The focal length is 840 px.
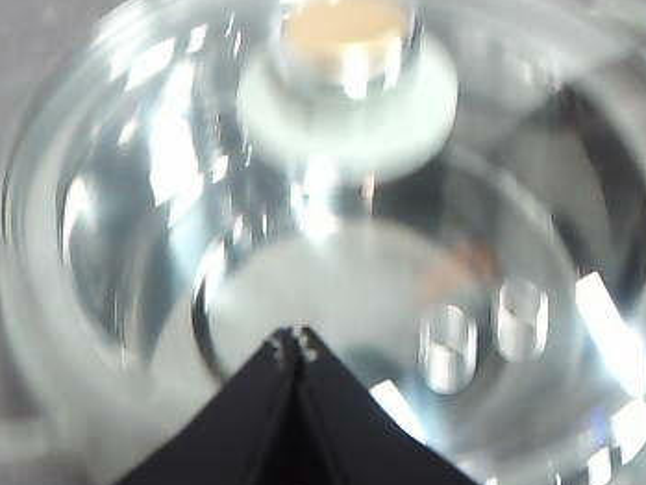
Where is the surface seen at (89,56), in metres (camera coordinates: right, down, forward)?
(-0.091, -0.073, 0.323)

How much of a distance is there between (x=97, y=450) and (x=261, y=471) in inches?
6.84

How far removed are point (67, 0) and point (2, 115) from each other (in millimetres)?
115

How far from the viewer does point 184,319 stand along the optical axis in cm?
38.3

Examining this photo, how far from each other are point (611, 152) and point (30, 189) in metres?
0.214

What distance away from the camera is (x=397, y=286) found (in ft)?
1.323

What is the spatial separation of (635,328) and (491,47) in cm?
14.2

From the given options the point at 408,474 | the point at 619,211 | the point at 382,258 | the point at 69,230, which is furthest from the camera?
the point at 382,258

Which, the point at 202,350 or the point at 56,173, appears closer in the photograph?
the point at 56,173

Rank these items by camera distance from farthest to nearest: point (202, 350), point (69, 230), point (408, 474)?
1. point (202, 350)
2. point (69, 230)
3. point (408, 474)

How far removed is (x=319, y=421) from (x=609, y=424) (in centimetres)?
16.1

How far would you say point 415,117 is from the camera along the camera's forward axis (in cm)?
25.1

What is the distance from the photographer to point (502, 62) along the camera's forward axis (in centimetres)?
35.3

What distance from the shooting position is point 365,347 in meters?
0.386

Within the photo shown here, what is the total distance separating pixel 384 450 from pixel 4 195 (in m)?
0.227

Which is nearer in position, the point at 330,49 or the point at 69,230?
the point at 330,49

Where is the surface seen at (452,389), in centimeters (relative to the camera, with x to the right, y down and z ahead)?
(5.5, 6.3, 36.6)

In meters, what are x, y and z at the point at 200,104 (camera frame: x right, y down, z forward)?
(-0.053, -0.060, 0.358)

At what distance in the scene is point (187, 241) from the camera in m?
0.375

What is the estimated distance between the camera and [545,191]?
14.35 inches

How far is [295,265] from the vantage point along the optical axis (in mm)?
414

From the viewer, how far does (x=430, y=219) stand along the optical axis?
1.354ft

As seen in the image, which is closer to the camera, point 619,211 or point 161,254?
point 619,211
